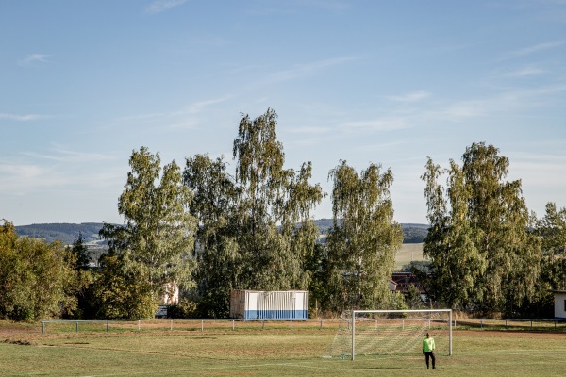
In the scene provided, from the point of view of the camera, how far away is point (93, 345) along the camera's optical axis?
1981 inches

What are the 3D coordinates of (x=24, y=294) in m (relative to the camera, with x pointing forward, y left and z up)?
(65.00, 20.43, -8.40)

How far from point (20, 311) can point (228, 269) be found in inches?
831

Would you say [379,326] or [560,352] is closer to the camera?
[560,352]

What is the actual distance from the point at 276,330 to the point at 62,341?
70.6 ft

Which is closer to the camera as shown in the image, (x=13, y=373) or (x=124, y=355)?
(x=13, y=373)

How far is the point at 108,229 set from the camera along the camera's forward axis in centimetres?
7669

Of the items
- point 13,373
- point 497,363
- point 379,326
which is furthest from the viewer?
point 379,326

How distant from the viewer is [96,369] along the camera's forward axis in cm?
3569

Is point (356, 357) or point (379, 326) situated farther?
point (379, 326)

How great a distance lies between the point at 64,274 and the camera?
68.6m

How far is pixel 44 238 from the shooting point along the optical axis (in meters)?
69.3

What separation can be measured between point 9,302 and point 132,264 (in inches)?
430

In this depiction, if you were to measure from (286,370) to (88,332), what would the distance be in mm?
30112

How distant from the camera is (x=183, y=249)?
244 ft

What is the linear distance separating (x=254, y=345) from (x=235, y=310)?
81.6ft

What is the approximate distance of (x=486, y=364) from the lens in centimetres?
4088

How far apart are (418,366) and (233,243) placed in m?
40.2

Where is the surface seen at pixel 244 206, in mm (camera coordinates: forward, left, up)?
(79938, 3720, -1791)

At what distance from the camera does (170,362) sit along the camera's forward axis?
39.5m

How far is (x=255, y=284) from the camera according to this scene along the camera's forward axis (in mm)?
78625

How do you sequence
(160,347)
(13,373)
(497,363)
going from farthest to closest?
(160,347) → (497,363) → (13,373)

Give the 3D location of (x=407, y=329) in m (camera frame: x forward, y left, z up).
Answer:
(64.12, -9.76, -11.02)
